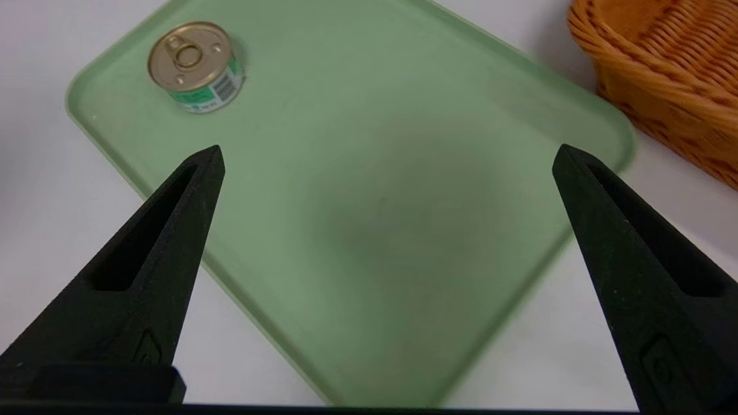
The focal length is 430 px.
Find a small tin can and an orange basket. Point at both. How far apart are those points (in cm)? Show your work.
Small tin can: at (193, 67), depth ~ 33.0 cm
Orange basket: at (670, 13), depth ~ 31.2 cm
Offset in the image plane ~ 35.4 cm
Depth offset = 33.0 - 31.2 = 1.8 cm
Distance = sqrt(offset in the image plane**2 + depth offset**2) = sqrt(35.4**2 + 1.8**2) = 35.4 cm
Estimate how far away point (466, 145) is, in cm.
30.9
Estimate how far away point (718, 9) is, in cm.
31.1
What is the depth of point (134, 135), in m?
0.350
